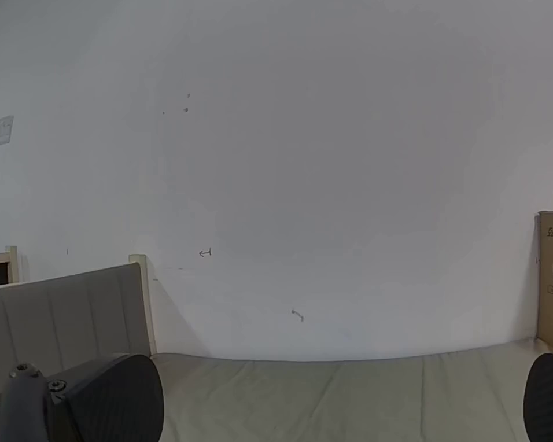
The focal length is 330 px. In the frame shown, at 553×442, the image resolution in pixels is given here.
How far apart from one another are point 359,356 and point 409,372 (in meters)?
0.21

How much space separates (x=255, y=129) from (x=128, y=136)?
1.841ft

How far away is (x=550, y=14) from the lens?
0.89 metres

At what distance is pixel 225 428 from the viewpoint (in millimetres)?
707

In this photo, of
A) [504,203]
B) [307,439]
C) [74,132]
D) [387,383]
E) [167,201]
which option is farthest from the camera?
[74,132]

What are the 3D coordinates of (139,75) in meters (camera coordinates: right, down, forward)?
(-0.621, -0.608, 1.276)

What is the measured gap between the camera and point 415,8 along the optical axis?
40.94 inches

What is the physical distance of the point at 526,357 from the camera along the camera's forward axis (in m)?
0.81

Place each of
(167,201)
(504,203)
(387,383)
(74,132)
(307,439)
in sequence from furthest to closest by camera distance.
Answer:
1. (74,132)
2. (167,201)
3. (504,203)
4. (387,383)
5. (307,439)

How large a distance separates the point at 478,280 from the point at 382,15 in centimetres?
108.8

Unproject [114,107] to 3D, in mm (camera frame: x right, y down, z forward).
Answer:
(-735, -473, 1300)

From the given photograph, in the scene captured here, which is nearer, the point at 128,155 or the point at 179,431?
the point at 179,431

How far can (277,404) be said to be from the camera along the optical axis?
2.695 ft

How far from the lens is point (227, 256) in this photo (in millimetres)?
1192

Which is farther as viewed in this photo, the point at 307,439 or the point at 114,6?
the point at 114,6

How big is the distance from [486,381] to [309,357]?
2.014 feet

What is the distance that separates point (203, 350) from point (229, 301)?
240 millimetres

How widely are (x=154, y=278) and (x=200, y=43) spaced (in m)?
0.96

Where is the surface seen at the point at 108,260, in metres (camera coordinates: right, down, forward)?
(-0.720, 0.175, 1.299)

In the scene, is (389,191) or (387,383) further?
(389,191)

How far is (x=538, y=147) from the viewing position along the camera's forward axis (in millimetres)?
947

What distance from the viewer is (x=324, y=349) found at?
3.683 feet

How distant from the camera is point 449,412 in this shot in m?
0.65
